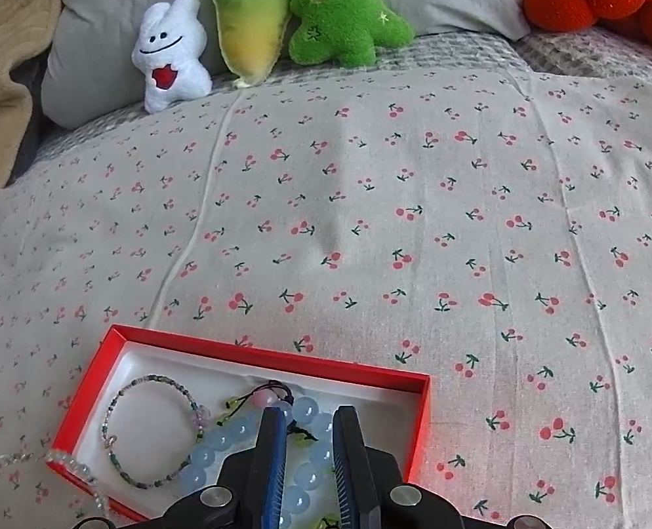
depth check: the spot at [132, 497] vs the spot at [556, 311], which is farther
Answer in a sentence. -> I'd go with the spot at [556, 311].
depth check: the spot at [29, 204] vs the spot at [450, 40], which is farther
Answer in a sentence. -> I'd go with the spot at [450, 40].
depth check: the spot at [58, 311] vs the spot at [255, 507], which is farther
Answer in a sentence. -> I'd go with the spot at [58, 311].
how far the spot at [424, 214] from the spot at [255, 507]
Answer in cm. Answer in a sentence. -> I get 24.1 cm.
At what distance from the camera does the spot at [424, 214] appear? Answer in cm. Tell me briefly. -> 28.0 cm or so.
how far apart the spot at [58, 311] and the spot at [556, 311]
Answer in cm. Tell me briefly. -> Around 39.1 cm, point to point.
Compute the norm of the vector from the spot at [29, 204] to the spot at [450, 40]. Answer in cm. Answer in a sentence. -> My estimate is 64.9 cm.
